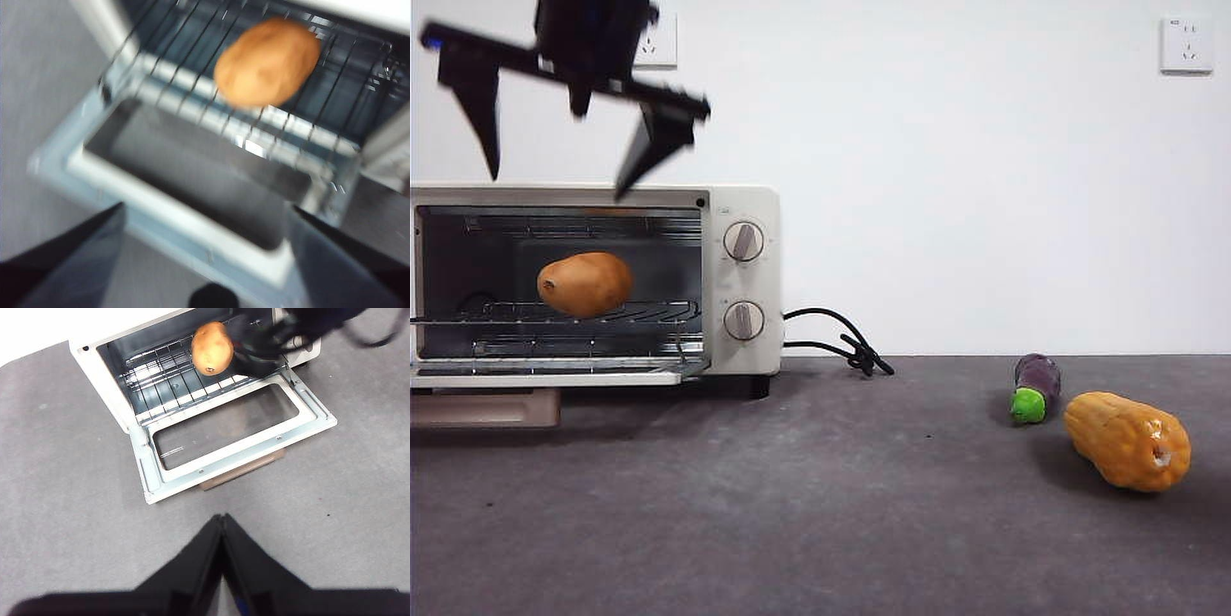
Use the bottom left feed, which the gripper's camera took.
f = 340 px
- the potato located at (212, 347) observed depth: 19in
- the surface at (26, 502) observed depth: 23in
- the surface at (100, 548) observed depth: 20in
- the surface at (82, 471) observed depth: 23in
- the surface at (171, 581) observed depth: 3in
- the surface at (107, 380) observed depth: 19in
